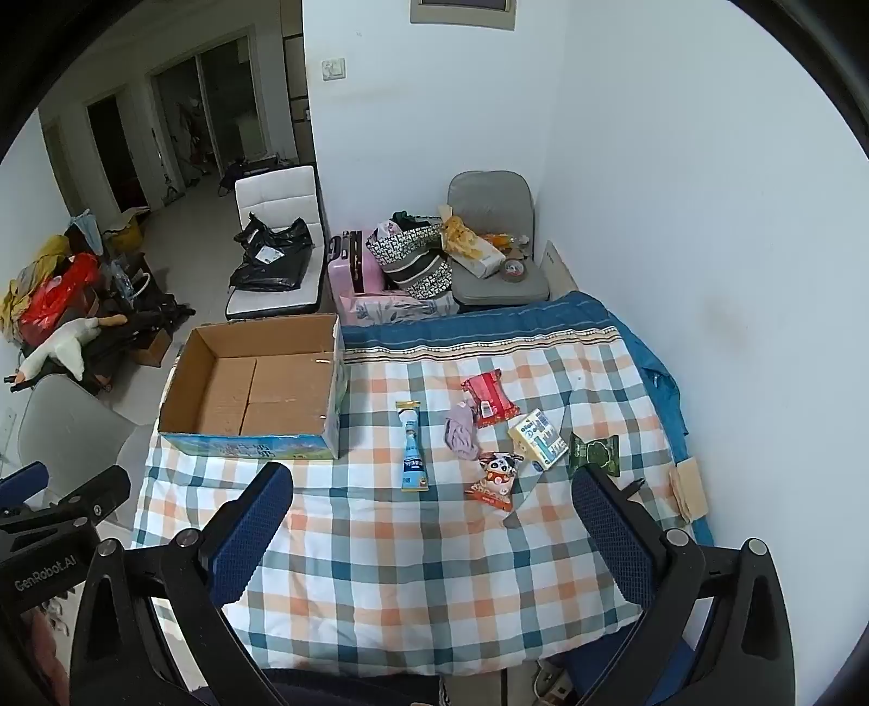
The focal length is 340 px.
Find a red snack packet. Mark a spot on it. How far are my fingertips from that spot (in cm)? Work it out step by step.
Where the fingertips would meet: at (435, 461), depth ≈ 12.9 cm
Red snack packet: at (493, 408), depth ≈ 60.8 cm
Ahead = object depth − fingertip depth = 60.8 − 12.9 = 47.9 cm
Right of the fingertips ≈ 11.2 cm
Down from the fingertips ≈ 3.6 cm
Total distance = √(ahead² + right² + down²) = √(47.9² + 11.2² + 3.6²) = 49.3 cm
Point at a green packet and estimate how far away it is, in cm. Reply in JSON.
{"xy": [602, 452], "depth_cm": 55.6}
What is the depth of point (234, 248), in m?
2.305
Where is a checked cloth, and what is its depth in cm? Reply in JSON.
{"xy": [372, 579], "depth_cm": 43.9}
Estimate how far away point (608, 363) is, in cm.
67.9
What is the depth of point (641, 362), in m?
0.685
